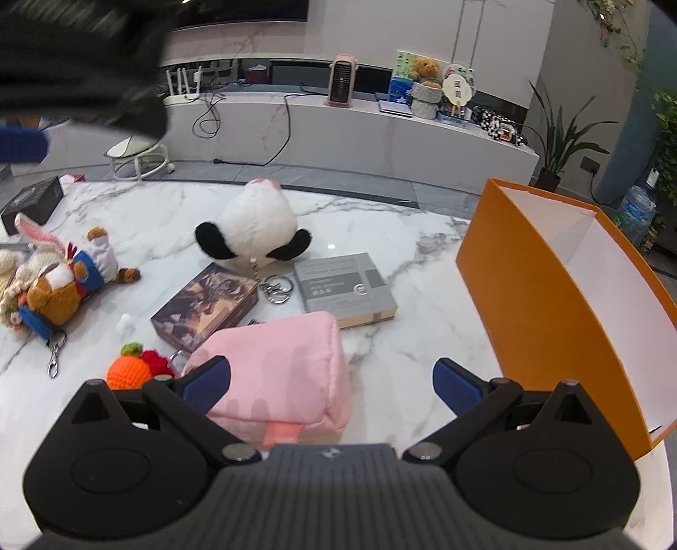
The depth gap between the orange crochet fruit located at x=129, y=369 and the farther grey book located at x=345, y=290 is 108 millimeters.
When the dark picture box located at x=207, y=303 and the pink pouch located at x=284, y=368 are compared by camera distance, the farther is the dark picture box.
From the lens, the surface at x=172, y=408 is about 69 millimeters away.
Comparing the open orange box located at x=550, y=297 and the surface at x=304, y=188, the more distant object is the surface at x=304, y=188.
